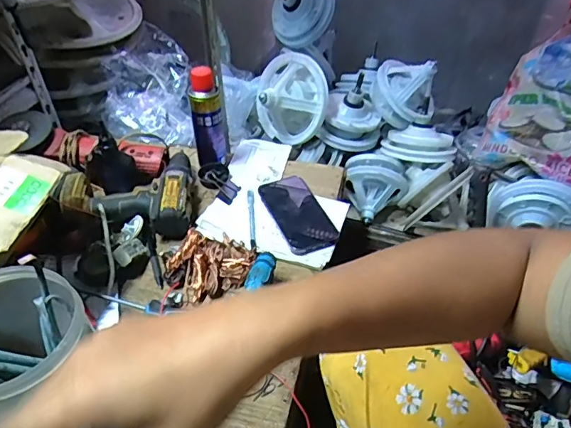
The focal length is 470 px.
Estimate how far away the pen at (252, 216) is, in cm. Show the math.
Opposite edges: (250, 190), (253, 249)
True span across the view ≈ 9.5 cm
Span in pixels = √((253 − 250)² + (249 − 190)²) = 59 px
Depth = focal length × true span ÷ span in pixels = 470 × 9.5 ÷ 59 = 75.7 cm
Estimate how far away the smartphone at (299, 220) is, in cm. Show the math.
Opposite edges: (279, 180), (320, 249)
True span across the view ≈ 12.7 cm
Span in pixels = √((320 − 279)² + (249 − 180)²) = 80 px
Depth = focal length × true span ÷ span in pixels = 470 × 12.7 ÷ 80 = 74.6 cm
